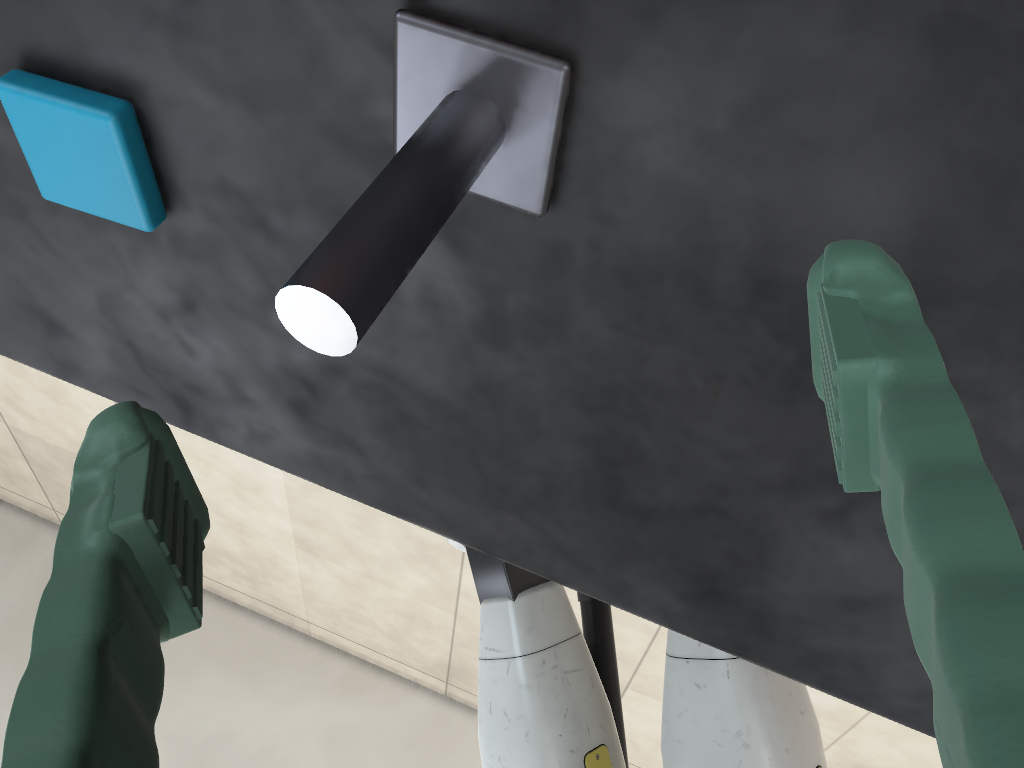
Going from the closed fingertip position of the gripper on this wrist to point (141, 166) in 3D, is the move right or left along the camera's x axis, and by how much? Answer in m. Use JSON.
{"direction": "left", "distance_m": 0.125}

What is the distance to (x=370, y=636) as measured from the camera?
2.509m

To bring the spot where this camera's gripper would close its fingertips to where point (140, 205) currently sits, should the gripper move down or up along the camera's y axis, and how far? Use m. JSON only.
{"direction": "up", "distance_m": 0.065}

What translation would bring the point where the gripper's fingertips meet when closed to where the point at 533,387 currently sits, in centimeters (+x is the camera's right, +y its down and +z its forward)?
(1.2, 0.0, 14.4)

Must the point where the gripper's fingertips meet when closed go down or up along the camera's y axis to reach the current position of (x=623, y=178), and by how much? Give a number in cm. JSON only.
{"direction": "up", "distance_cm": 5.8}

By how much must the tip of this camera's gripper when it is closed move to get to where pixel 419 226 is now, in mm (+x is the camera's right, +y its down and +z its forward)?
(-18, -38, 28)

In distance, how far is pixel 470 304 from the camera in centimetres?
30.2

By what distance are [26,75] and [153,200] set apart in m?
0.056

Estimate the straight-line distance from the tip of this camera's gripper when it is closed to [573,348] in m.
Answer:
0.125

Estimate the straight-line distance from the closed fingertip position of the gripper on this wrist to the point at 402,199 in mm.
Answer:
56

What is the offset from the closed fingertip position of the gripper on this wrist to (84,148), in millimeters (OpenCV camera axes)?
(-143, -82, 125)

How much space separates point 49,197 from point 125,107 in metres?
0.063

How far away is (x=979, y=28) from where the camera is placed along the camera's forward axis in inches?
7.25

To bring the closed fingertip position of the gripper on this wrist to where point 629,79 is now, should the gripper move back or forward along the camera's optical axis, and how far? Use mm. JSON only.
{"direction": "forward", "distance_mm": 45}

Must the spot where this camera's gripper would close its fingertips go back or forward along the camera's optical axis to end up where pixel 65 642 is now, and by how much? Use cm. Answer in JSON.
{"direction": "back", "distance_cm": 5.8}

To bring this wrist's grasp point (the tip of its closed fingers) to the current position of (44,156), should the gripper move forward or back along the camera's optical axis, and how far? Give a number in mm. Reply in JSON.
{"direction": "forward", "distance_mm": 136}

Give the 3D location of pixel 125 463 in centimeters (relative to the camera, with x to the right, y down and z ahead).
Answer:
(-6.9, 1.4, 15.6)

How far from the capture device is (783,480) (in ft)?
1.001

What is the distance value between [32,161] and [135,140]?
49 millimetres

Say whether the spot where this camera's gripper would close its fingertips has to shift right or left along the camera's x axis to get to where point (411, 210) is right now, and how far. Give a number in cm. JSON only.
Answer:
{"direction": "left", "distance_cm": 1.9}
